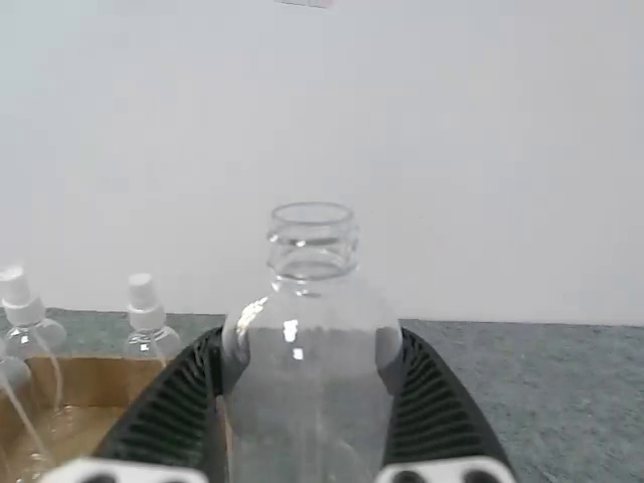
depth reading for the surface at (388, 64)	47.1 cm
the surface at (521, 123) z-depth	48.8 cm
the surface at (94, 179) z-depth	54.1 cm
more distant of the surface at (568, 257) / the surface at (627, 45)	the surface at (568, 257)
